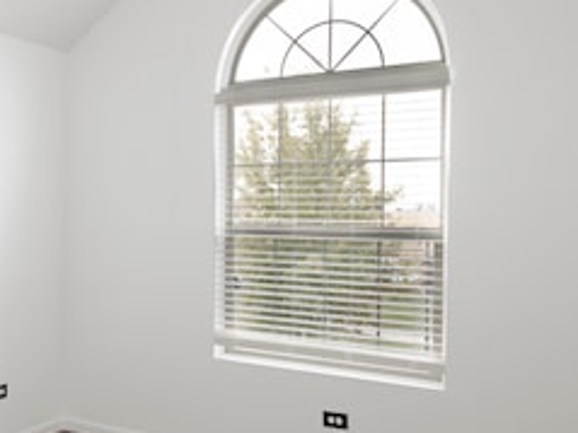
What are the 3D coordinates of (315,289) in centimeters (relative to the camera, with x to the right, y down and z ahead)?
(12, 40, 411)

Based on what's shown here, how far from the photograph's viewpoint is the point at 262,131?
13.8 feet

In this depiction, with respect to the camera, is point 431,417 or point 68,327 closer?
point 431,417

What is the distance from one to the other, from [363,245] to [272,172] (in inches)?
25.5

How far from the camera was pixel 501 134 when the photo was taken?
3668 mm

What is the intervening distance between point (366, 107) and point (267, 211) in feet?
2.53

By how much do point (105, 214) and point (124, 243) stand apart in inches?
9.2

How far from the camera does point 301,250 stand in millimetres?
4141

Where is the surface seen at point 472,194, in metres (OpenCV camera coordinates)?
(0.81, -0.10, 3.71)

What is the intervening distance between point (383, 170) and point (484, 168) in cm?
51

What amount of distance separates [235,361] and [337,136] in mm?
1367

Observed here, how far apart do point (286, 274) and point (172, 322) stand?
0.74 m

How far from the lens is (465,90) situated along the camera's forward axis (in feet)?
12.2

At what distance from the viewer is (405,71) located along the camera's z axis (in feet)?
12.8

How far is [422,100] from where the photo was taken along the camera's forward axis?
3932 millimetres

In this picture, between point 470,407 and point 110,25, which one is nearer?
point 470,407

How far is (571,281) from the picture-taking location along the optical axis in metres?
3.57

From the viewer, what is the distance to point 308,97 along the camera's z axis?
411 cm

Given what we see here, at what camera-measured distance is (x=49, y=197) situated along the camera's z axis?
445 centimetres

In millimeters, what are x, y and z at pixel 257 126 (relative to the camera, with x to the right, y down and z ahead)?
(-200, -512, 4222)
